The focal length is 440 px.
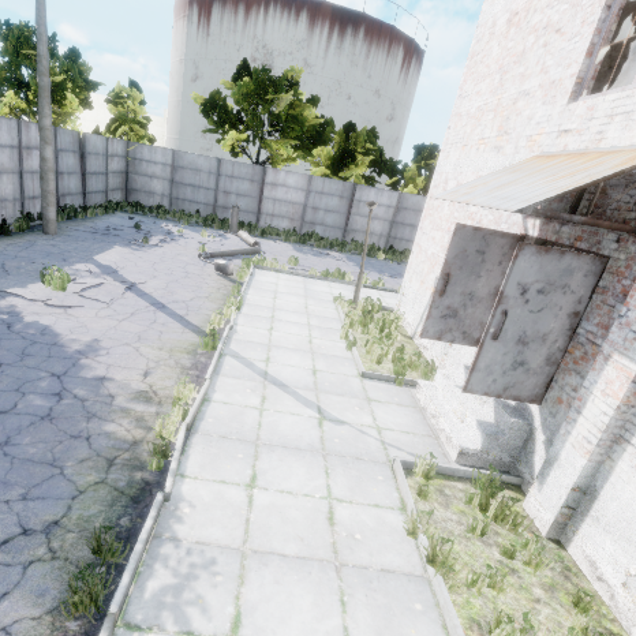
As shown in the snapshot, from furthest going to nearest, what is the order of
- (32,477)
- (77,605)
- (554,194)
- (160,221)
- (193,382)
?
(160,221) > (193,382) > (554,194) > (32,477) > (77,605)

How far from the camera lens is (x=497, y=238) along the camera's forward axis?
8.26 metres

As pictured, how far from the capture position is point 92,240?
54.2ft

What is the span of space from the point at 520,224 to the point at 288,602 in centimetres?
733

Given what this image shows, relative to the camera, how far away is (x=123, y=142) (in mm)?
26796

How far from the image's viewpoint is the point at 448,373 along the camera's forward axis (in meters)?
8.92

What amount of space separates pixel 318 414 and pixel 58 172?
60.7 ft

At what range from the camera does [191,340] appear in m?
9.33

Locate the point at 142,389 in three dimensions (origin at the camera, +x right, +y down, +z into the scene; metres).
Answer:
(-2.94, 1.21, 6.94)

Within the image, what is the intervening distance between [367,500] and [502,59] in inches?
397

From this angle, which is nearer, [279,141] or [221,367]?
[221,367]

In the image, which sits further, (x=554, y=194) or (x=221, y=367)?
(x=221, y=367)

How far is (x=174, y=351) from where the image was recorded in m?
8.60

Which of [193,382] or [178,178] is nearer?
[193,382]

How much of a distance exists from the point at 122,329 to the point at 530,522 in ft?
26.8

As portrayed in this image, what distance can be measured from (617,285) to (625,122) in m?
2.24

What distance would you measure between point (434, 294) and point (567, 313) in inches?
100

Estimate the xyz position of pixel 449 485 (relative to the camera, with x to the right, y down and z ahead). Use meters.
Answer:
(1.87, 2.44, 6.28)

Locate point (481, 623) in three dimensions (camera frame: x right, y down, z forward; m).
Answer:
(1.59, 3.01, 4.17)

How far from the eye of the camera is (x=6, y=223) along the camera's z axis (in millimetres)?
14574

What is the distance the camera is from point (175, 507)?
4660 millimetres

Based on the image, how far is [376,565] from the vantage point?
454 centimetres

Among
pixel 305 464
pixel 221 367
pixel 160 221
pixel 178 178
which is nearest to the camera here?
pixel 305 464
